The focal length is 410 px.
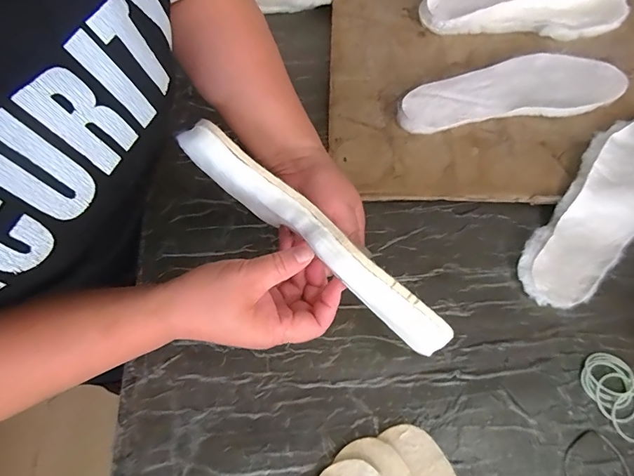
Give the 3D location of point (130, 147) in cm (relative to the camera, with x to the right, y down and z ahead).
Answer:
(-12.9, -6.2, 28.1)

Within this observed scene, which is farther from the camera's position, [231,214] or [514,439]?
[231,214]

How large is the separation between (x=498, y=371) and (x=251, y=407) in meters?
0.237

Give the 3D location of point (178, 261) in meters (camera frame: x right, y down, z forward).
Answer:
(-0.149, 0.025, 0.441)

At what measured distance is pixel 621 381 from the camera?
38.4cm

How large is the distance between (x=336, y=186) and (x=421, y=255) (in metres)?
0.136

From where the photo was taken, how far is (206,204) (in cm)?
47.4

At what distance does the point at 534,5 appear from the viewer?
0.558 metres

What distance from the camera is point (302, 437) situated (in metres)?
0.359

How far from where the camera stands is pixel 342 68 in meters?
0.566

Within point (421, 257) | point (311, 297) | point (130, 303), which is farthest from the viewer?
point (421, 257)

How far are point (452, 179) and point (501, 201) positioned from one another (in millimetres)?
60

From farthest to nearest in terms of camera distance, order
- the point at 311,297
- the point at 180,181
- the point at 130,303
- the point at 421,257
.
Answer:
the point at 180,181 → the point at 421,257 → the point at 311,297 → the point at 130,303

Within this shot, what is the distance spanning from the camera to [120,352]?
279mm

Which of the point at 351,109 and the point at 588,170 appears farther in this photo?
the point at 351,109

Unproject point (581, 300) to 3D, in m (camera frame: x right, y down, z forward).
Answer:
(0.263, 0.062, 0.407)

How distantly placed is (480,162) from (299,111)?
233 millimetres

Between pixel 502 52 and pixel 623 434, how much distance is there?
48.0 cm

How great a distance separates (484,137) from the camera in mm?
502

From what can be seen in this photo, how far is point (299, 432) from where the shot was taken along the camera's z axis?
361 millimetres

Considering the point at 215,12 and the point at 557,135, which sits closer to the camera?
the point at 215,12

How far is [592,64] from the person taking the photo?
20.66 inches

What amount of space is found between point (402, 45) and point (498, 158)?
220 mm
